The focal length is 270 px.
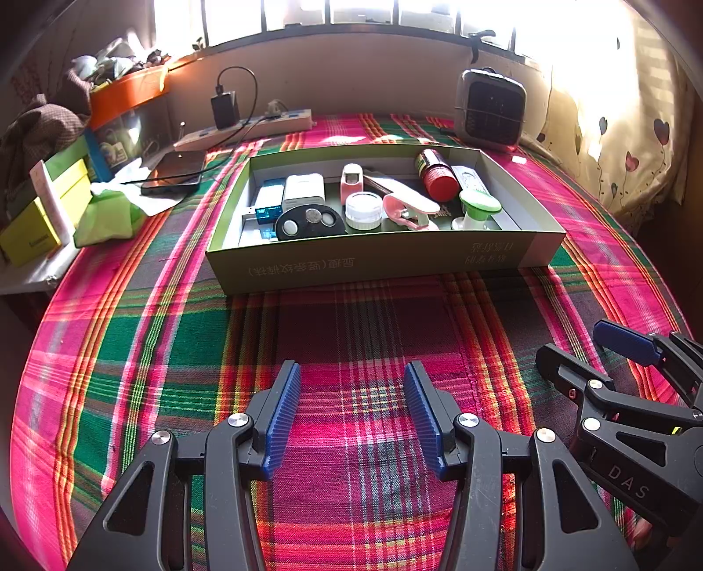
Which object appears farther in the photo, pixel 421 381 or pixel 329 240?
pixel 329 240

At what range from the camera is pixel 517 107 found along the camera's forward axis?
0.281 meters

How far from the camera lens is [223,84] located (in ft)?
1.340

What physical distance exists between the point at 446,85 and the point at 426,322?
0.576 m

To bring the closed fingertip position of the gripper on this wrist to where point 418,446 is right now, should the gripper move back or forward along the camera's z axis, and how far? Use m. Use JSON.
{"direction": "back", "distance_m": 0.028}

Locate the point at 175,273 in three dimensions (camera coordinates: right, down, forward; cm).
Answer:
(-13.1, -1.9, 17.3)

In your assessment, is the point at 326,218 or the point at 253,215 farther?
the point at 253,215

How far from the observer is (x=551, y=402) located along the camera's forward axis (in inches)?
4.28

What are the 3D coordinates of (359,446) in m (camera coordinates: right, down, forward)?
(0.004, 0.063, 0.104)

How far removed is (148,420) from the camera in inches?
4.11

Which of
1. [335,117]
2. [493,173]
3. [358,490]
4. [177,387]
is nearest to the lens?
[358,490]

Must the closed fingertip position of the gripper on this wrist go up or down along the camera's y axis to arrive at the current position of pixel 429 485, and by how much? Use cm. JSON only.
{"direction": "down", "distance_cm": 4.4}

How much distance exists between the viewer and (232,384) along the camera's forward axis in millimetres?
122

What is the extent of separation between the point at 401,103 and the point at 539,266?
19.36 inches

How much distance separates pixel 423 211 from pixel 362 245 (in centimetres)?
5.8

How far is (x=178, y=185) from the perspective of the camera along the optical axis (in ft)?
0.782

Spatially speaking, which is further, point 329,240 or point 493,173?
point 493,173

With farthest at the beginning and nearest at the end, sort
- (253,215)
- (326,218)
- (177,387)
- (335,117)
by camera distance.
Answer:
(335,117) → (253,215) → (326,218) → (177,387)

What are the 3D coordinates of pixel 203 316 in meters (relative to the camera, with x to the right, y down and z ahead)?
(-0.090, 0.011, 0.148)

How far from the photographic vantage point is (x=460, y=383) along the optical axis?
0.397ft

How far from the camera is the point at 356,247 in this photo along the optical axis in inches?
5.45

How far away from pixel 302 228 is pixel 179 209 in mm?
173

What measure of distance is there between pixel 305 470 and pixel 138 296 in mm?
172

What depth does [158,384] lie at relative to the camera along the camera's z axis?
0.389 ft

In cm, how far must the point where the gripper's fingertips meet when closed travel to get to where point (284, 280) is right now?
6.2

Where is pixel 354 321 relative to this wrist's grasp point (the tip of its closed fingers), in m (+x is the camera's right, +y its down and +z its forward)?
(0.002, -0.023, 0.015)

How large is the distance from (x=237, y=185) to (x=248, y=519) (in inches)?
8.29
